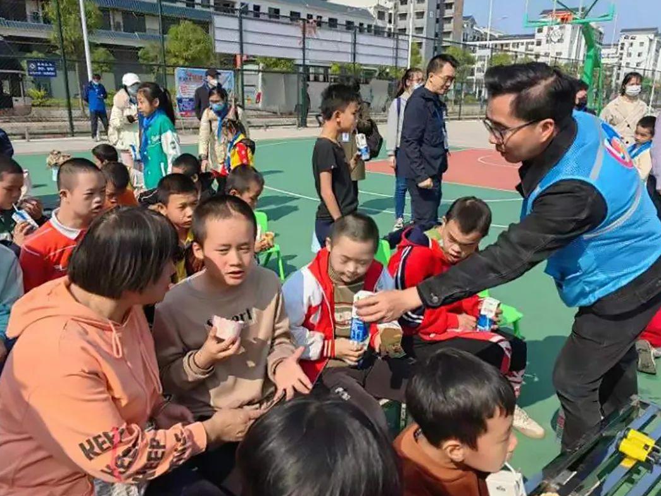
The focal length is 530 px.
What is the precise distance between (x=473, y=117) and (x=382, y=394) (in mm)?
31241

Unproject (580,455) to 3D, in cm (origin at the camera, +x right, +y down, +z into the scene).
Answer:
(107, 89, 225)

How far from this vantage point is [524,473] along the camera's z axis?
272 centimetres

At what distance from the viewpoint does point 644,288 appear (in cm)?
222

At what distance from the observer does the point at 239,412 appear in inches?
74.9

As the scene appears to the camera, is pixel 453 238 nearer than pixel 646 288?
No

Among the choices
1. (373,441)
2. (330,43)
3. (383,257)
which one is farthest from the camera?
(330,43)

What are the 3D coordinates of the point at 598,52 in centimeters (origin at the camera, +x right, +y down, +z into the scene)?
(1232, -897, 2411)

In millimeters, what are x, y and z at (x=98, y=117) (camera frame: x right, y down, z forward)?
(-6818, -3823, 15450)

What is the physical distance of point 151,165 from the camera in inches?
223

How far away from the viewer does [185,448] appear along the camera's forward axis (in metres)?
1.71

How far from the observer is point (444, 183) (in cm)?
1044

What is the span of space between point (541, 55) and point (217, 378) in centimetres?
3150

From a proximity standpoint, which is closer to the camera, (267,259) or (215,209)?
(215,209)

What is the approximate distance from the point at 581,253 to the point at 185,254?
2146 millimetres

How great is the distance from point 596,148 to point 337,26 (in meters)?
20.5

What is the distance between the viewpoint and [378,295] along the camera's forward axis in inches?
83.9

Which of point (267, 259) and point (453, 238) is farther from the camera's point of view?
point (267, 259)

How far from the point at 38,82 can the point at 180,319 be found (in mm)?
25824

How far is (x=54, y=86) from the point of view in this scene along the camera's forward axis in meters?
25.1

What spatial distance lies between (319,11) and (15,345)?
186ft

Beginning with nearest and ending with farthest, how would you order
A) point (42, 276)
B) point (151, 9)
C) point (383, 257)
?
point (42, 276) → point (383, 257) → point (151, 9)

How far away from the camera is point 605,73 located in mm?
32323
